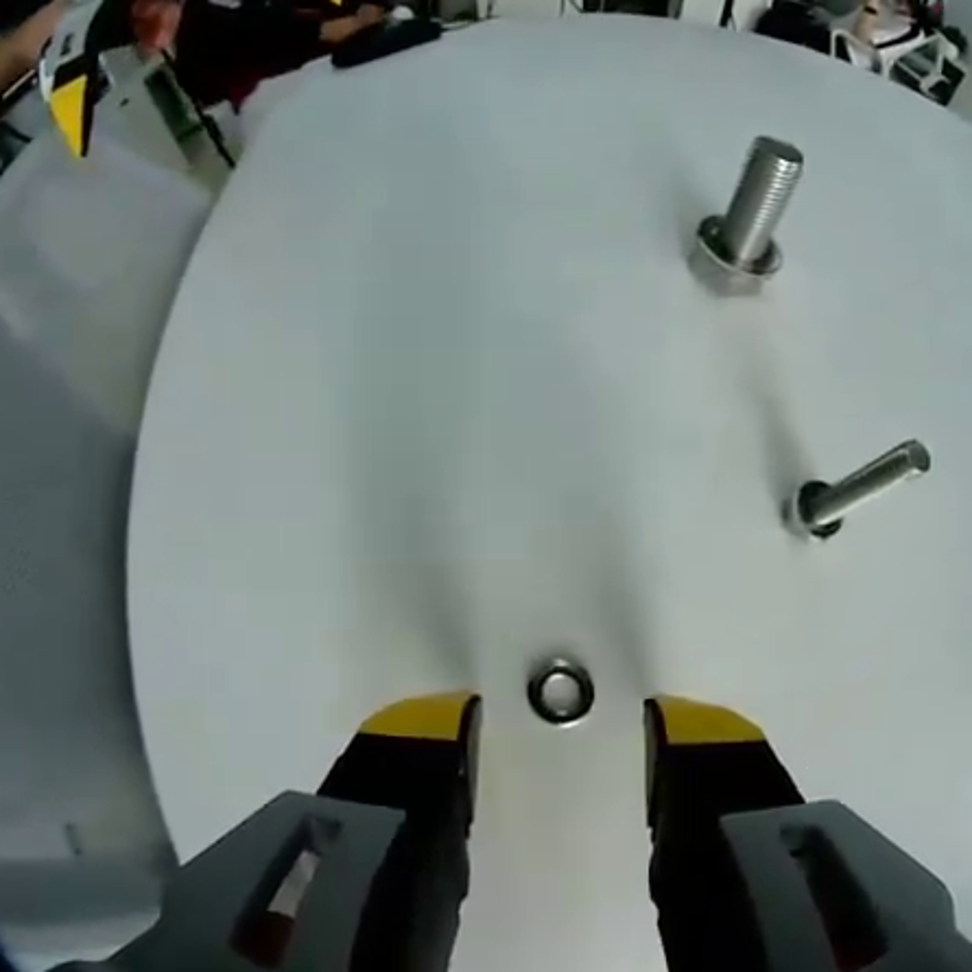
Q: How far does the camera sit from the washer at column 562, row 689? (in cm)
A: Somewhere near 12.7 centimeters.
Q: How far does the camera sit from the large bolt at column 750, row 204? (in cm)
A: Somewhere near 12.4 centimeters.
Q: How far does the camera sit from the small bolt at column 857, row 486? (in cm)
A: Somewhere near 10.8 centimeters.
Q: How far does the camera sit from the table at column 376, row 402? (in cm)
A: Somewhere near 15.4 centimeters.
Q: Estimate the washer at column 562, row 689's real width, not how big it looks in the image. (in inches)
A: Maybe 0.8 inches.
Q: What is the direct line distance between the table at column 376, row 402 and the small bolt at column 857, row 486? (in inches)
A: I'd say 6.1 inches.
